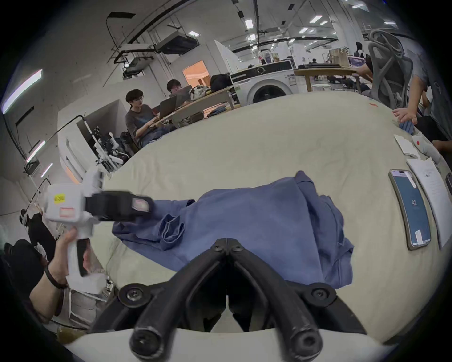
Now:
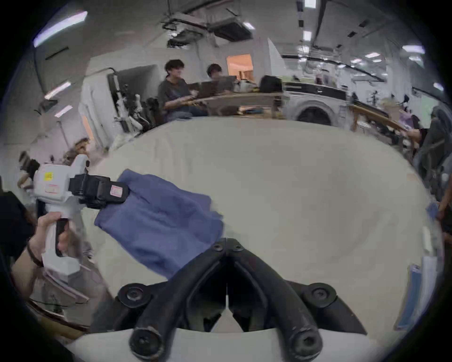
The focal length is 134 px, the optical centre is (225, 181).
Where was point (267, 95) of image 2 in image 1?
[220, 92]
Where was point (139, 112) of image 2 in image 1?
[116, 148]
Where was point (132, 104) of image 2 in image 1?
[108, 144]
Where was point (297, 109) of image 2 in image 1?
[249, 93]
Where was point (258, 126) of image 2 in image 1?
[215, 121]
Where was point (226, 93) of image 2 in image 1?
[185, 104]
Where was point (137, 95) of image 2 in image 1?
[110, 133]
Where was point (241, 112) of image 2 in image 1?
[206, 116]
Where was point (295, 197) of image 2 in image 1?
[234, 157]
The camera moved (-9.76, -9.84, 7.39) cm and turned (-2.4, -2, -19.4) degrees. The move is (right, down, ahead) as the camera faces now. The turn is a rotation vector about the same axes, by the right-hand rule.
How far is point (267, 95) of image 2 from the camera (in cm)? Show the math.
Match in image 1: (220, 92)
Lens distortion: too large to triangulate
Depth ≈ 92.4 cm
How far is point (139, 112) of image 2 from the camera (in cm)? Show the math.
Match in image 1: (116, 148)
Lens distortion: too large to triangulate
Depth ≈ 241.9 cm
